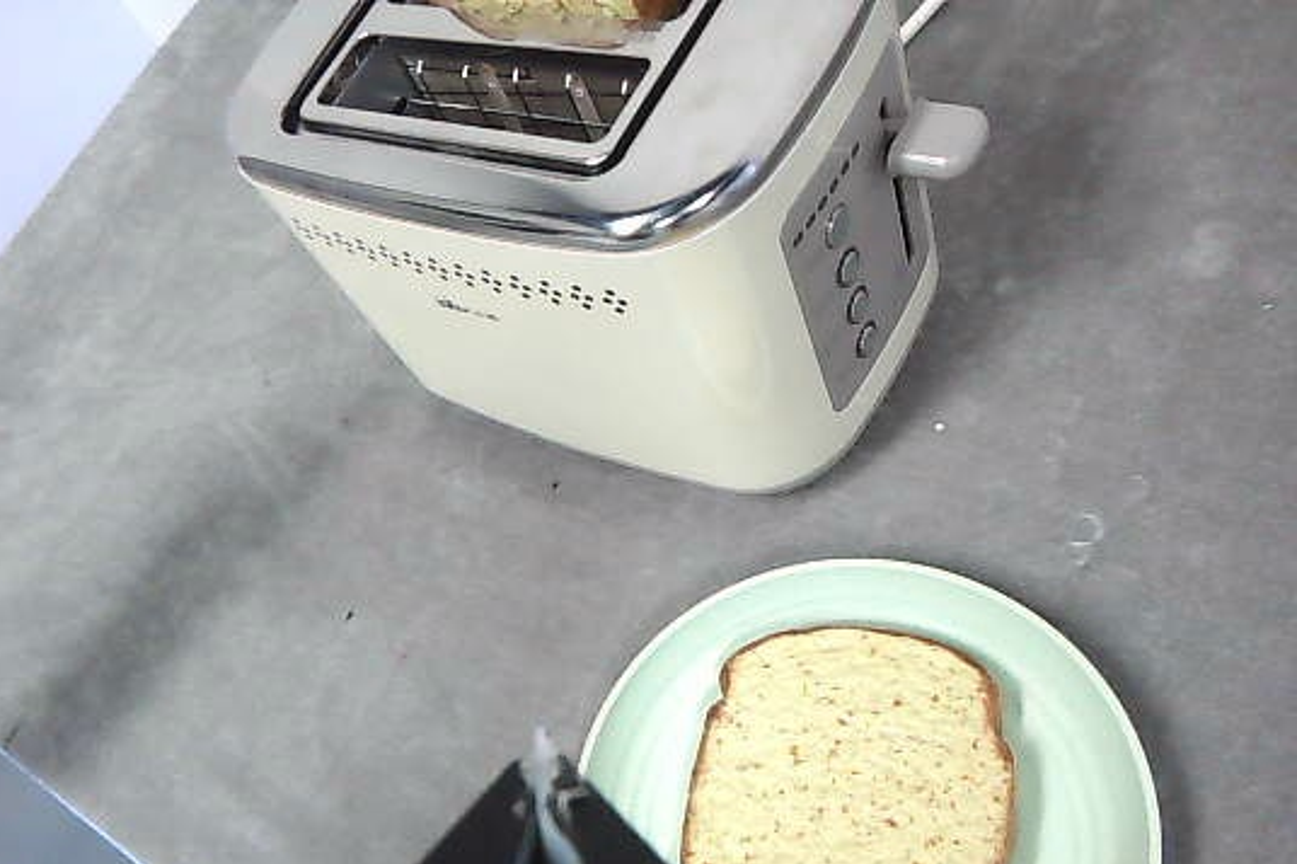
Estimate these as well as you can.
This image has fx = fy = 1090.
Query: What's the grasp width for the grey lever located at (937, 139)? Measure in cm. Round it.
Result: 3 cm
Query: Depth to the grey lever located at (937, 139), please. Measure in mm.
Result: 371 mm
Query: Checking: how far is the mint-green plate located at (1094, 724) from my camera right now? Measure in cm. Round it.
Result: 37 cm
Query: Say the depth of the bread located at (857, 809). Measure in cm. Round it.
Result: 39 cm
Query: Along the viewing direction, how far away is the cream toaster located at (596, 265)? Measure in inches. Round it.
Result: 14 in
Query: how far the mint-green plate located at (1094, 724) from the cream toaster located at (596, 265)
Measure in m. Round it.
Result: 0.23 m
